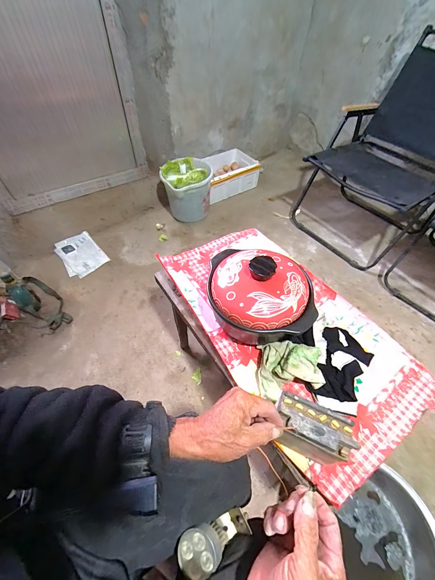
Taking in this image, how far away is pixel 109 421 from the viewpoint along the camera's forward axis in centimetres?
28.8

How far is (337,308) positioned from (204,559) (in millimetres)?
573

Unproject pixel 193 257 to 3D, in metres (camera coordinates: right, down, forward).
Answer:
(-0.078, -0.104, 0.792)

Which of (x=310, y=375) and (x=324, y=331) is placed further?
(x=324, y=331)

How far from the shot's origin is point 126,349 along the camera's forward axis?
927mm

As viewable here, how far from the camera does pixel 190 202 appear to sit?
1.26 m

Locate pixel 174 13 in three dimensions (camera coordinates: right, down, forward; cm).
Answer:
(-20.8, -134.2, 120.2)

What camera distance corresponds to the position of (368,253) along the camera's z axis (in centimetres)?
126.7

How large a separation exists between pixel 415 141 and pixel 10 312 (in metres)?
2.04

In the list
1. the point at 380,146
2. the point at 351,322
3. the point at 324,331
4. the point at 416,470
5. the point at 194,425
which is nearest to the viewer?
the point at 194,425

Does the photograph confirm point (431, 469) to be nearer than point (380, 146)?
Yes

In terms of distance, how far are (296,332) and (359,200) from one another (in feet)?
4.38

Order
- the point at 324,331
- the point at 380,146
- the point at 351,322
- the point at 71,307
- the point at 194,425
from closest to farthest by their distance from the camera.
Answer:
1. the point at 194,425
2. the point at 324,331
3. the point at 351,322
4. the point at 71,307
5. the point at 380,146

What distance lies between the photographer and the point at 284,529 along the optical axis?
267mm

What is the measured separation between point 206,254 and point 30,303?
756 mm

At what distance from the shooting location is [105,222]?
4.369 ft

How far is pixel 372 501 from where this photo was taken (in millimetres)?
644

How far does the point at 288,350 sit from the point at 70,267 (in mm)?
1077

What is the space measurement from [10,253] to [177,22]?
1.39 meters

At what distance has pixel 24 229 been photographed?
1.21 metres

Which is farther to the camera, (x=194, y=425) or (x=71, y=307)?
(x=71, y=307)

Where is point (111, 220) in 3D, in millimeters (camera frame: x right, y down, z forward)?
(-575, -377, 1340)

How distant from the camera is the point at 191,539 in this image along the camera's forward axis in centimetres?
31.4
